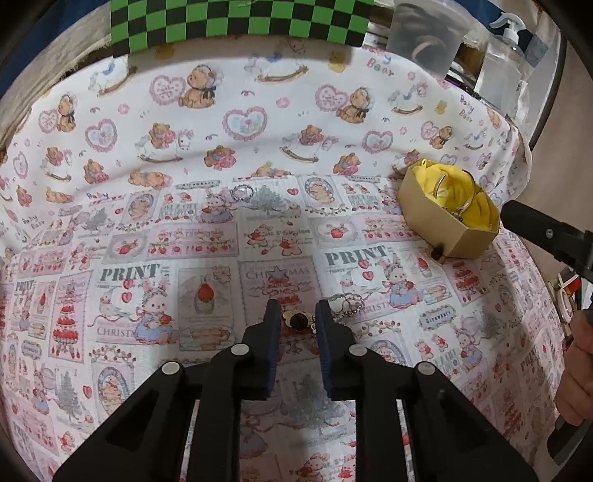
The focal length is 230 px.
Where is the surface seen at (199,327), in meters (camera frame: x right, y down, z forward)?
(-0.057, 0.048, 0.123)

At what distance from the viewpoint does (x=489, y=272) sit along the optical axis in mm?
181

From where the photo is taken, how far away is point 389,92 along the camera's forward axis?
161 mm

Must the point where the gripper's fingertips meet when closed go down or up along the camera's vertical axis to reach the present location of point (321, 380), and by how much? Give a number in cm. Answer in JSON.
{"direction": "down", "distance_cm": 4.2}

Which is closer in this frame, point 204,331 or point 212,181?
point 204,331

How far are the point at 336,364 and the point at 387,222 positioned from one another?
0.536 ft

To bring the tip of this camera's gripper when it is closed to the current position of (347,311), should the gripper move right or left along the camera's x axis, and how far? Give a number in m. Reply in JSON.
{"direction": "right", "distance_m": 0.035}

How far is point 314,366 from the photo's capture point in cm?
12.1

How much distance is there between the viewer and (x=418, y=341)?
133mm

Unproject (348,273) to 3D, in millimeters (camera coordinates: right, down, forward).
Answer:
(40, 19, 164)

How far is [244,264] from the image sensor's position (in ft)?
0.51

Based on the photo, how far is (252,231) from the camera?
0.575 ft

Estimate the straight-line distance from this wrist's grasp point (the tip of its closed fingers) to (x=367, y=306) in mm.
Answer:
54

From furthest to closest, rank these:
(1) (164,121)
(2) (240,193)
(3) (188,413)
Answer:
(2) (240,193), (1) (164,121), (3) (188,413)

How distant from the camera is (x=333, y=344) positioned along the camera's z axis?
0.08m

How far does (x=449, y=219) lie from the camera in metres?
0.17

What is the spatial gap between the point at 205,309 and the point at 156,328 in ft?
0.12

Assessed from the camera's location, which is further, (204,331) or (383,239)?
(383,239)

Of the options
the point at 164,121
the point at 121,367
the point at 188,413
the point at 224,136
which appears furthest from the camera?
the point at 224,136

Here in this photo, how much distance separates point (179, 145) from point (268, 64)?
3.86 inches

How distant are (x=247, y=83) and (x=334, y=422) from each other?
0.761 ft

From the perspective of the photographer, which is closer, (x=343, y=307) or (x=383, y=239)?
(x=343, y=307)

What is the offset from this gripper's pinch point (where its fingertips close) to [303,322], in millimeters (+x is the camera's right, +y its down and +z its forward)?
(6, 12, 6)

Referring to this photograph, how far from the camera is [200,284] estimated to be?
14.0cm

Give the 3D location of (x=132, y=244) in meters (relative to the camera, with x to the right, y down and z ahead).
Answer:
(-0.129, -0.002, 0.149)

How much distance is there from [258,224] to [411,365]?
15.6 cm

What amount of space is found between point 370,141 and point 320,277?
0.15 meters
